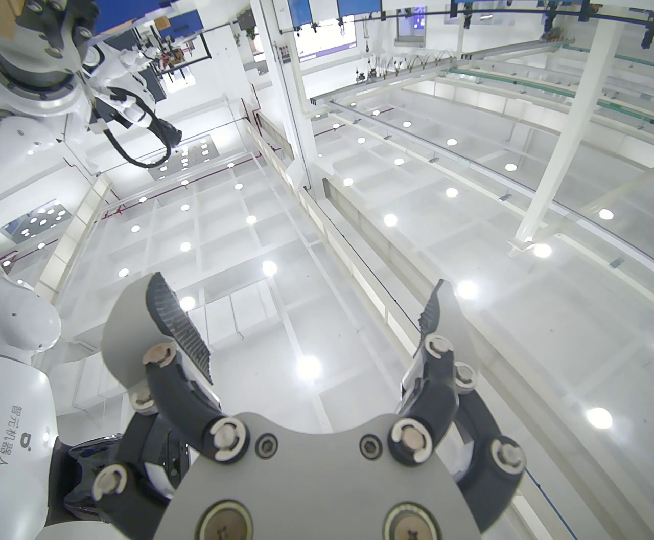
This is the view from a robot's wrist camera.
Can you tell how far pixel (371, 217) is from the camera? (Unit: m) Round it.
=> 4.87 m
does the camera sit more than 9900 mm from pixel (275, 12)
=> no
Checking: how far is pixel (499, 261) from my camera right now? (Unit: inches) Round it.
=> 138 in
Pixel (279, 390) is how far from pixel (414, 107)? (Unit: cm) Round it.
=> 712 cm
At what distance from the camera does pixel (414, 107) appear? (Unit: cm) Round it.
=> 595 cm
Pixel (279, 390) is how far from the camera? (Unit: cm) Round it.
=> 402 cm
